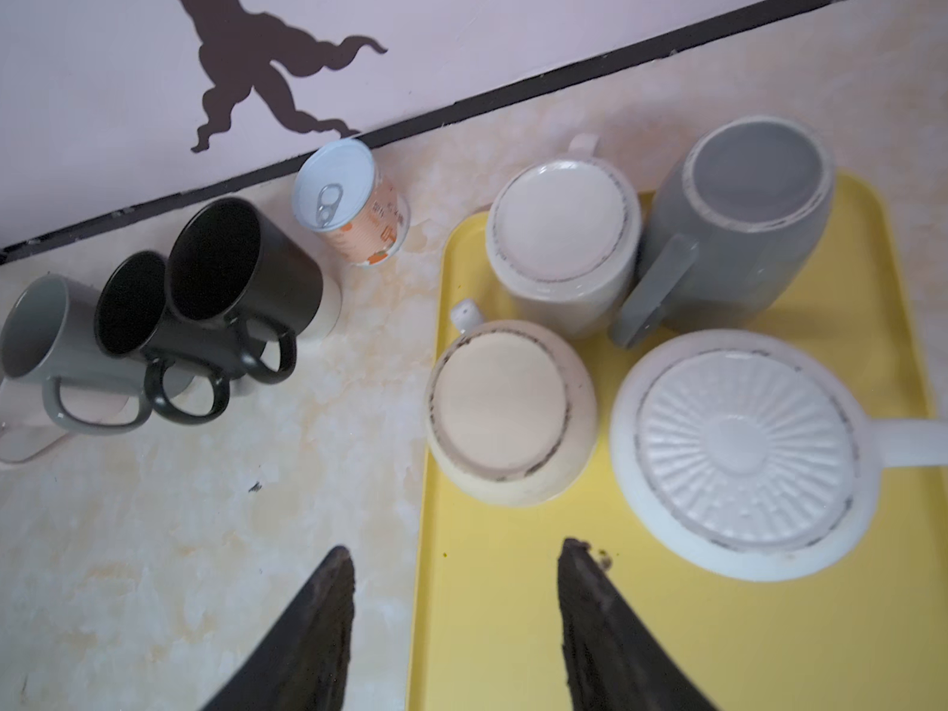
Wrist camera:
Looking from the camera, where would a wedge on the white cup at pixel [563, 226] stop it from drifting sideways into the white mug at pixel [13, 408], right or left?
left

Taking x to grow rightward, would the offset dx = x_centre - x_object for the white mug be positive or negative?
positive

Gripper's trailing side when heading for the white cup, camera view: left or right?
left

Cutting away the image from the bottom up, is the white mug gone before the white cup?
yes

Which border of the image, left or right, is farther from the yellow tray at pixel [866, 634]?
left

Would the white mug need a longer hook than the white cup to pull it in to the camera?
yes

